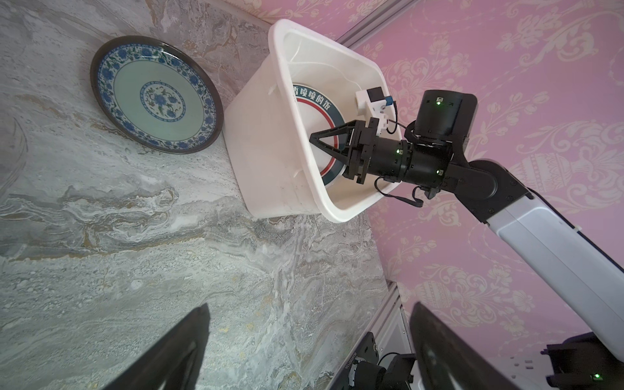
### Which way is the blue-patterned plate near column 157, row 97 from the hand, and how far along each of the hand's axes in inches? A rough figure will do. Leave out the unit. Use signs: + is right and up and forward.
[-8, 2, 10]

